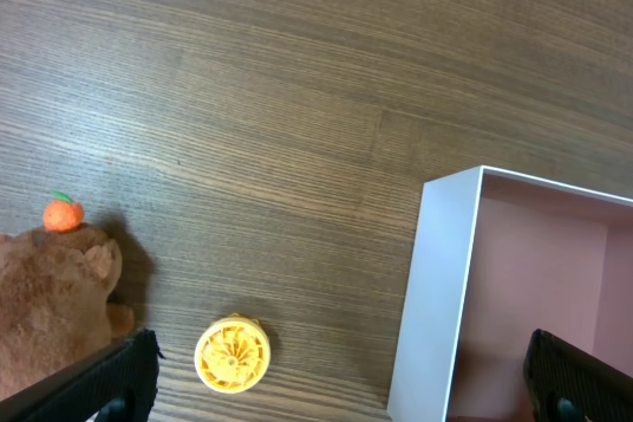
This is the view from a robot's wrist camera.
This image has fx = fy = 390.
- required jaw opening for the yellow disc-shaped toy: 5 centimetres
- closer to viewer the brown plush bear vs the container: the brown plush bear
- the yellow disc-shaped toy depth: 27 centimetres
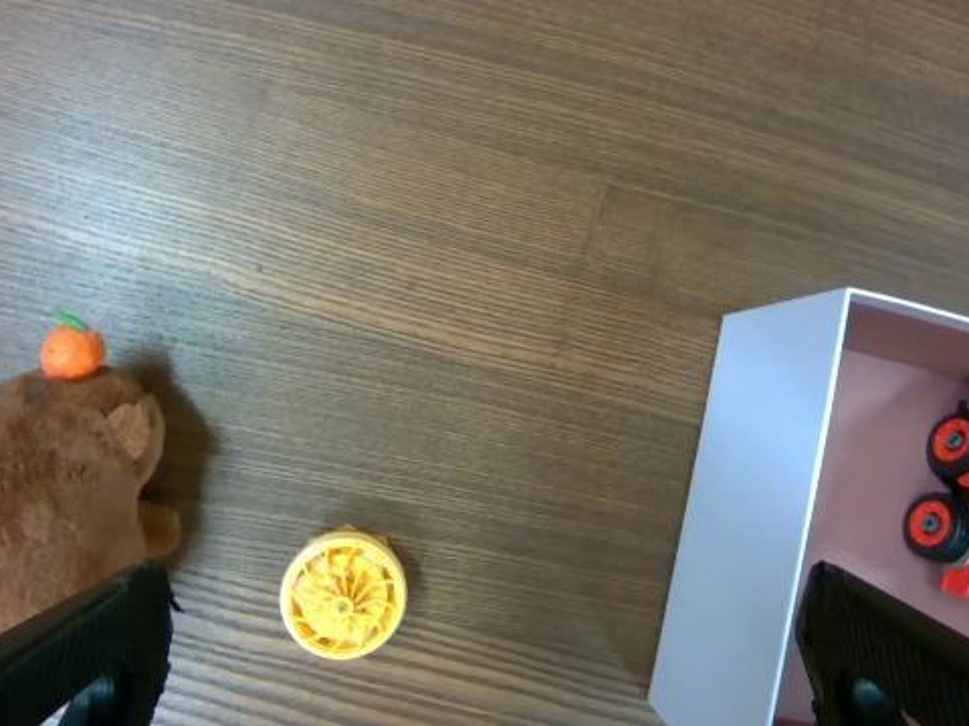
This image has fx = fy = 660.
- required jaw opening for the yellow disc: 5 centimetres
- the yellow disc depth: 27 centimetres
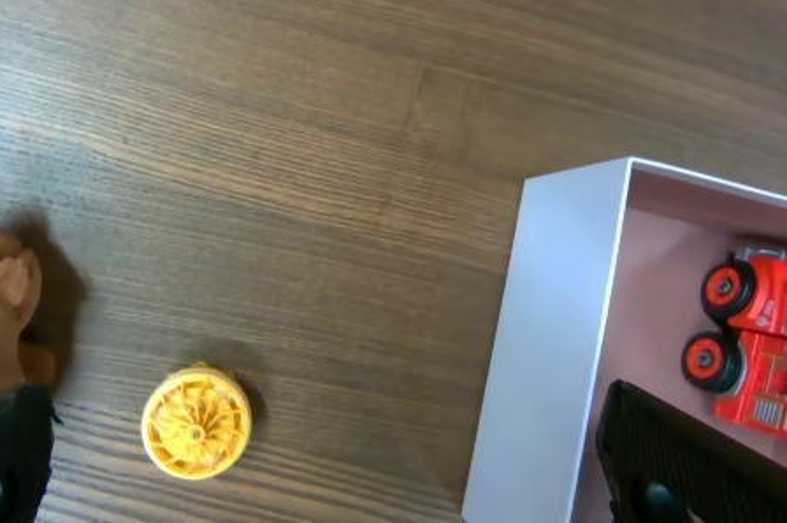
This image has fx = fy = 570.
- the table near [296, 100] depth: 31 centimetres
